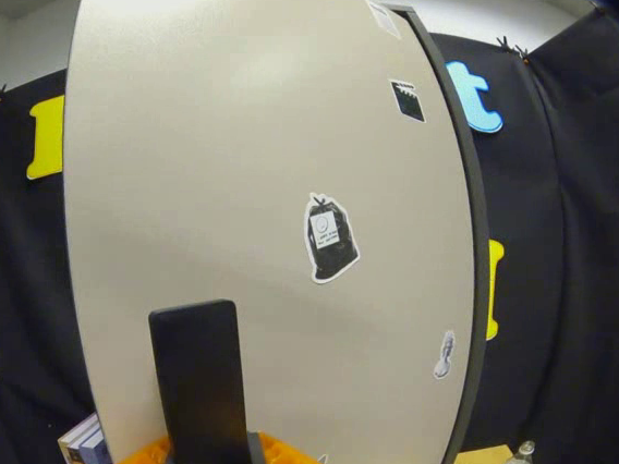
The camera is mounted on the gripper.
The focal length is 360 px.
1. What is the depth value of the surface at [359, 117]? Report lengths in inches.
8.5 in
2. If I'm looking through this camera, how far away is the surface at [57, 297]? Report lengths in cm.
78.3 cm
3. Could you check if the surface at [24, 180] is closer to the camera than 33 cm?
no
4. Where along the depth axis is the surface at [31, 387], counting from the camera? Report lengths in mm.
709 mm
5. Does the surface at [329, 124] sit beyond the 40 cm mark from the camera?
no
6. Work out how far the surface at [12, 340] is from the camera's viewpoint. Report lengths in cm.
72.7 cm
